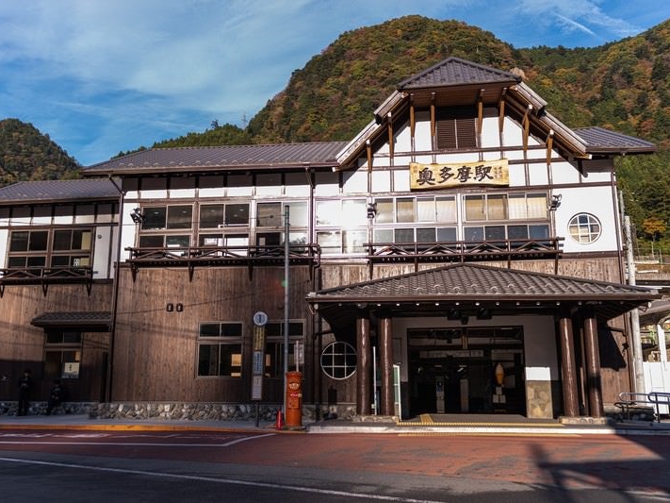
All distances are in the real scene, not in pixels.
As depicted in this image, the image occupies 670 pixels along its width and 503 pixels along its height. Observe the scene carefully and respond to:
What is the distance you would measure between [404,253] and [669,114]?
2764 inches

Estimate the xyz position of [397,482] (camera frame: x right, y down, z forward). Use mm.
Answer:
(864, 3212, 8235)

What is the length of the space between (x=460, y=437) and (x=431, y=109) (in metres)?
11.5

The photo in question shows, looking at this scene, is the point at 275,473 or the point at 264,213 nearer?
the point at 275,473

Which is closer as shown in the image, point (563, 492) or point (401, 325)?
point (563, 492)

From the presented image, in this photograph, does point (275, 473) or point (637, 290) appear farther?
point (637, 290)

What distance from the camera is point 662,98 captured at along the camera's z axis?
7764 cm

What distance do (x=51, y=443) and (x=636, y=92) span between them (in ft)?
281

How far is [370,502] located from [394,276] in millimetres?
10952

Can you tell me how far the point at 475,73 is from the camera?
20.1 metres

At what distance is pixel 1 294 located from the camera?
2265cm

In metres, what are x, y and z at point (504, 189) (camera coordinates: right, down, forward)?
(5.75, -2.11, 20.18)

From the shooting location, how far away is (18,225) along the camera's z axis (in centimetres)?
2336

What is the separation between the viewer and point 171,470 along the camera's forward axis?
9329 mm

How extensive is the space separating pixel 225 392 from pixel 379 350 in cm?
580

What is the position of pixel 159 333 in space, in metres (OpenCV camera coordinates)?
(-6.09, 2.85, 20.37)

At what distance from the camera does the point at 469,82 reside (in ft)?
63.1

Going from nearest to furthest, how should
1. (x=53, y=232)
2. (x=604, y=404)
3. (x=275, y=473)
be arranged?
(x=275, y=473) < (x=604, y=404) < (x=53, y=232)

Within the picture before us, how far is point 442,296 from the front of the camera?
15.2 metres

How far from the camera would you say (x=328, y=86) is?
7831 centimetres

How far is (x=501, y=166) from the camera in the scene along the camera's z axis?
66.4 ft

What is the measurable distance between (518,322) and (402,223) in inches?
196

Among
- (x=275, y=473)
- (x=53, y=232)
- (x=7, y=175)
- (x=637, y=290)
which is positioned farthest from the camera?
(x=7, y=175)
